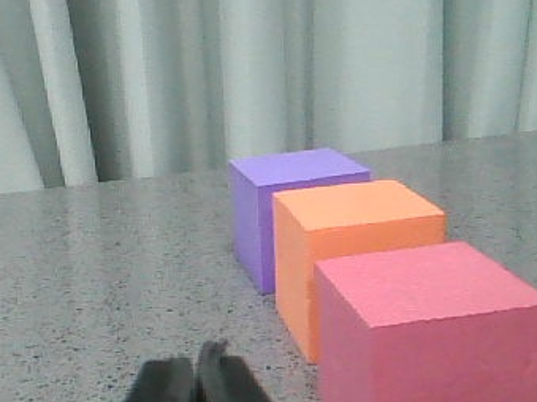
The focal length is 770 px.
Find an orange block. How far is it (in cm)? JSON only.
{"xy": [357, 217], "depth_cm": 32.1}
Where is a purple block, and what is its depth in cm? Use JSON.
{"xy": [258, 176], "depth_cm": 40.3}
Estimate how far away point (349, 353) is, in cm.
25.7
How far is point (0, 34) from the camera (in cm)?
60.3
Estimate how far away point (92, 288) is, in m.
0.43
